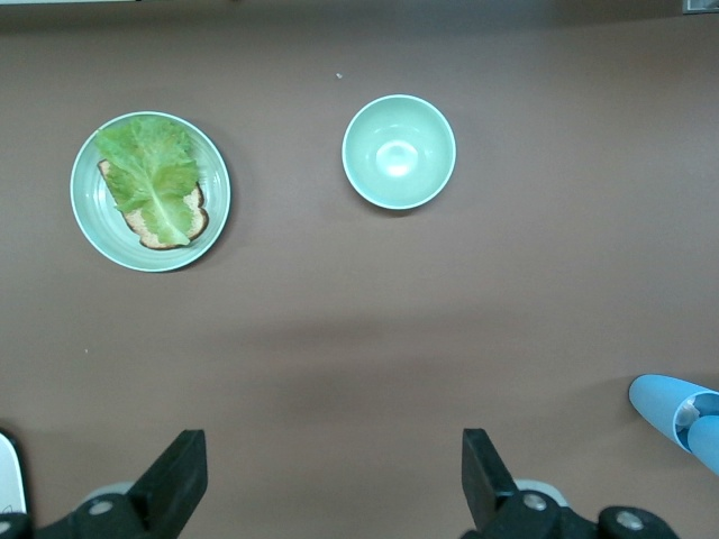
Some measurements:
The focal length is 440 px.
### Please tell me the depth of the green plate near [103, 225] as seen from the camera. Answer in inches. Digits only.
21.9

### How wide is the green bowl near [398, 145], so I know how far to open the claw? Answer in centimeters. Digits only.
13.6

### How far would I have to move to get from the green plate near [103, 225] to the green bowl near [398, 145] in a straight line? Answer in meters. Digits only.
0.392

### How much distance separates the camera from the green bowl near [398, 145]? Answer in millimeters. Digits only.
555

